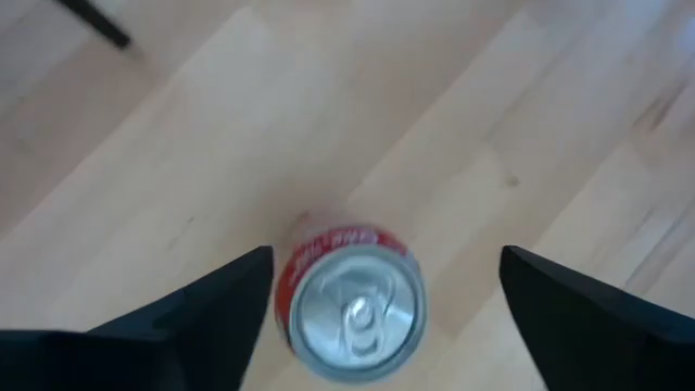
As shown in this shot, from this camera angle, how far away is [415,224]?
10.64 inches

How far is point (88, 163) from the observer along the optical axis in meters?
0.226

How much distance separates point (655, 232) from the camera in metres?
0.315

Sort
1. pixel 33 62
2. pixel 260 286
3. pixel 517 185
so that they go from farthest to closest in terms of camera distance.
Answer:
pixel 517 185 → pixel 33 62 → pixel 260 286

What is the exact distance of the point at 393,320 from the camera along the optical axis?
0.478 ft

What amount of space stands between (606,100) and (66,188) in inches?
16.35

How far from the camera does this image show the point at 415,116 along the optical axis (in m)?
0.265

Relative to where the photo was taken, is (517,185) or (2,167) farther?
(517,185)

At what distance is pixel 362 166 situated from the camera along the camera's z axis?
10.22 inches

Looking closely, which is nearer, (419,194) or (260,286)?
(260,286)

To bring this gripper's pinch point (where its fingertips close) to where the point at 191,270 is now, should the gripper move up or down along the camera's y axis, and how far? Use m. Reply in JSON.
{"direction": "down", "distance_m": 0.030}

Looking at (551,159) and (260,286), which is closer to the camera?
(260,286)

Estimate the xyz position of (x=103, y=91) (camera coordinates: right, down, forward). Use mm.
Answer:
(-160, -69, 225)

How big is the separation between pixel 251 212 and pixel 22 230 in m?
0.142

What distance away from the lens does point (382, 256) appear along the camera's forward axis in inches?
5.58

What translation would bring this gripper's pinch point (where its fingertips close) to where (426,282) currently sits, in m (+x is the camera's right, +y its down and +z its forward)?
(0.049, 0.046, 0.165)

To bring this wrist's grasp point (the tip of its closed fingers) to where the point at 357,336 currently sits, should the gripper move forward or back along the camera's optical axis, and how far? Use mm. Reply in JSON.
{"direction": "forward", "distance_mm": 34}

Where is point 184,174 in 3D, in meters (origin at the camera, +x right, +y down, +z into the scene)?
(-0.113, -0.017, 0.237)

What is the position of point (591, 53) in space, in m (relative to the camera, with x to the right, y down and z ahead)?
(0.202, -0.122, 0.291)

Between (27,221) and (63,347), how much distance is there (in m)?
0.251

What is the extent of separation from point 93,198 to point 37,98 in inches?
2.74

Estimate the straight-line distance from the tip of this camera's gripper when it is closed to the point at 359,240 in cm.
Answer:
3.3

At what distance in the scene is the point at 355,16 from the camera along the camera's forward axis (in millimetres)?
252

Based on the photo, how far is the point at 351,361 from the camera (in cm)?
14.3

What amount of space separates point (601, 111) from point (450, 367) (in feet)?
0.821

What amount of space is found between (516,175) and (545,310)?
22.5cm

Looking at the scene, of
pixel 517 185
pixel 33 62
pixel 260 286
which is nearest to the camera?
pixel 260 286
